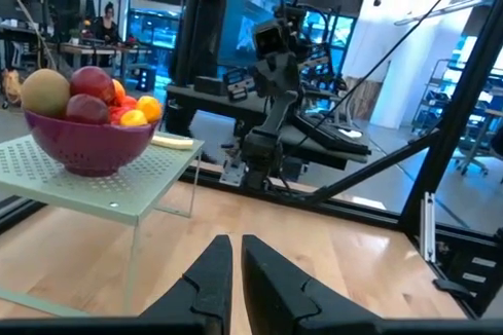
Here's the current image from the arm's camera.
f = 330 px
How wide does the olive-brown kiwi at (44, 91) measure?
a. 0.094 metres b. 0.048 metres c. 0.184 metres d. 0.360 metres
b
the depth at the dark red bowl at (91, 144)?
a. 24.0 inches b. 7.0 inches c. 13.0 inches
c
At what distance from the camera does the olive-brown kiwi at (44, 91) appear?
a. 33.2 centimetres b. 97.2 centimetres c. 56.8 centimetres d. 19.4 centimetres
a
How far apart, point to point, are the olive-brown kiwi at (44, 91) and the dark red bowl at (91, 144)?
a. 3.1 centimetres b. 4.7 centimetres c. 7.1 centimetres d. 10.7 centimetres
c
